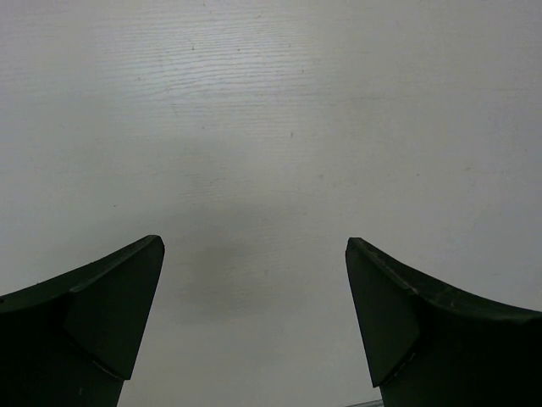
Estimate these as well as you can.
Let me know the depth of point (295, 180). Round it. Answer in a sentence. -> Looking through the camera, point (295, 180) is about 35 centimetres away.
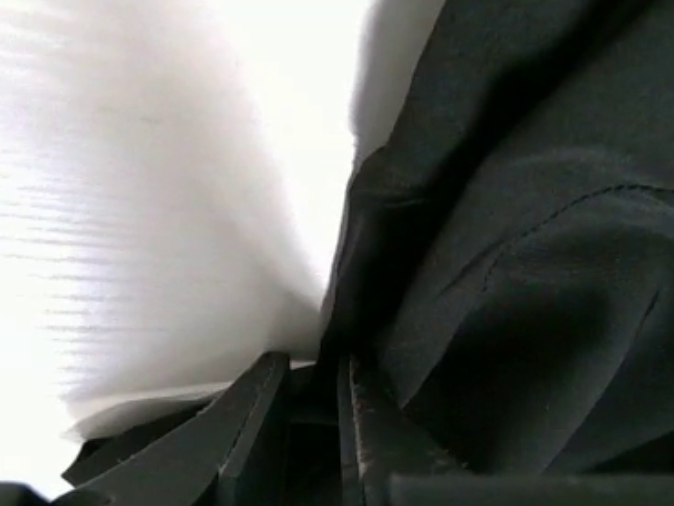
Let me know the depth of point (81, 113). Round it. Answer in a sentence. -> Looking through the camera, point (81, 113) is about 8 centimetres away.
